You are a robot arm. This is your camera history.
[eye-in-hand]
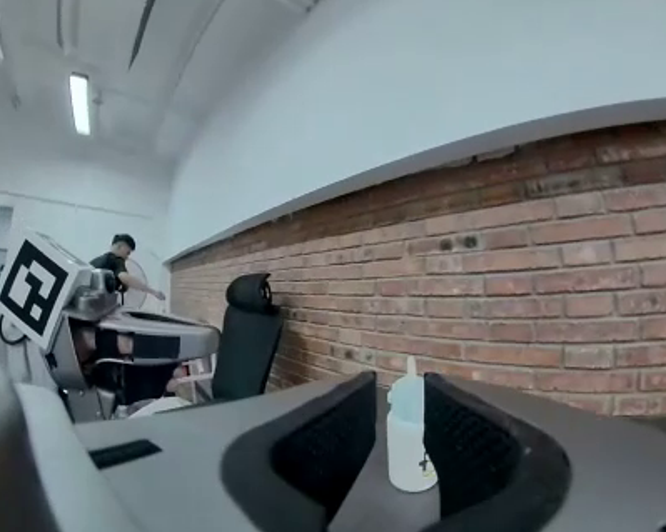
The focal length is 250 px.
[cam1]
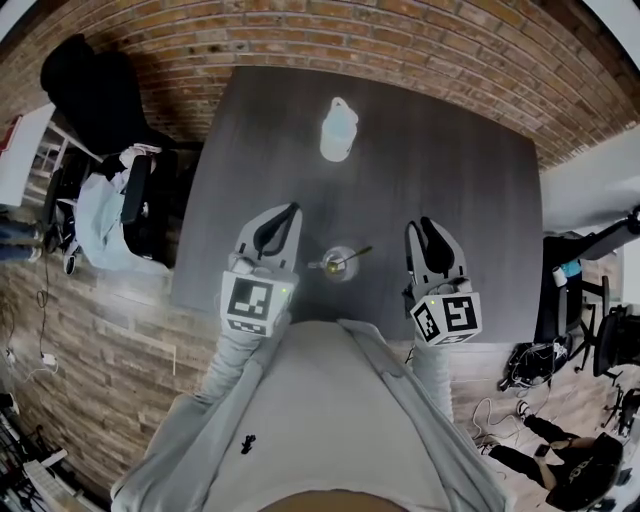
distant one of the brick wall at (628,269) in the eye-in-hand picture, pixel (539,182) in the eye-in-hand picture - pixel (539,182) in the eye-in-hand picture
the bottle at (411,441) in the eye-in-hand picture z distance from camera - 32.5 centimetres
